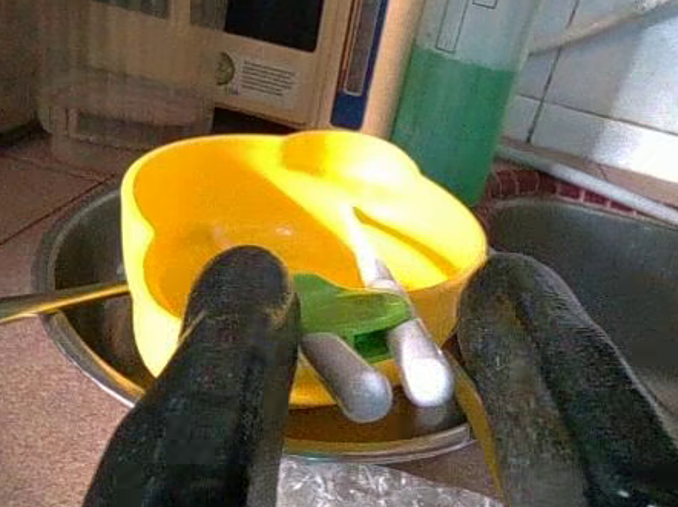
how far away is the steel dish at pixel (92,319) from the camera in this shot
(a) 31.5 cm (b) 18.0 cm
Answer: b
I want to know how far the spot at pixel (483,274) is from the camera.
(a) 9.6 cm (b) 16.6 cm (c) 49.7 cm (d) 28.7 cm
Answer: a
I'd like the distance from the camera to the spot at pixel (663,115).
(a) 222.0 cm (b) 102.9 cm (c) 47.7 cm
Answer: c
What is the direct line distance between the spot at pixel (424,339) and the steel dish at pixel (92,319)?
(a) 21.2 cm (b) 10.5 cm
Answer: b
